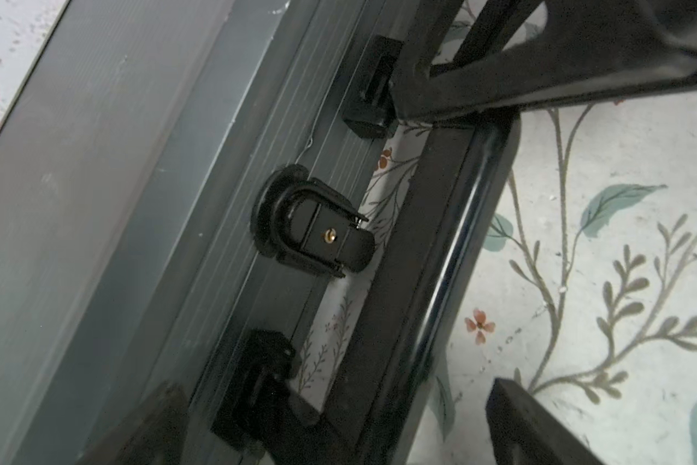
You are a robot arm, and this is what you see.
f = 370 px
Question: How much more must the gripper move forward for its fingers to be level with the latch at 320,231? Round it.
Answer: roughly 5 centimetres

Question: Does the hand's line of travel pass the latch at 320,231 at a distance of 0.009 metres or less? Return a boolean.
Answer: false

